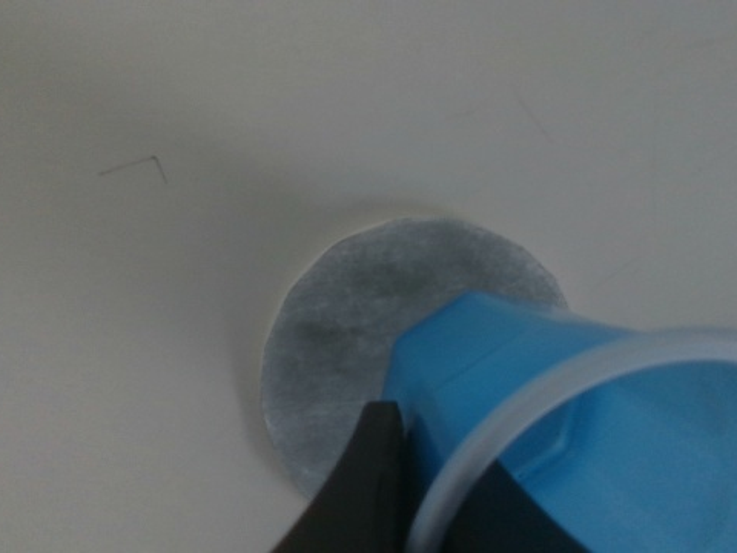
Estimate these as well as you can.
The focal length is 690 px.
From the lens, the spot at pixel x=92, y=361 is about 19.3cm away.
In camera coordinates, the spot at pixel x=446, y=46 has a depth of 20.7cm.
Judging by eye, the spot at pixel x=567, y=495 is 19.2cm from the camera.
In camera coordinates, the spot at pixel x=83, y=367 has a depth of 19.2cm.
Between the spot at pixel x=317, y=524 and the spot at pixel x=728, y=25, the greater distance from the camera belongs to the spot at pixel x=728, y=25.
In this image, the depth of the spot at pixel x=97, y=498 is roughly 19.2cm.
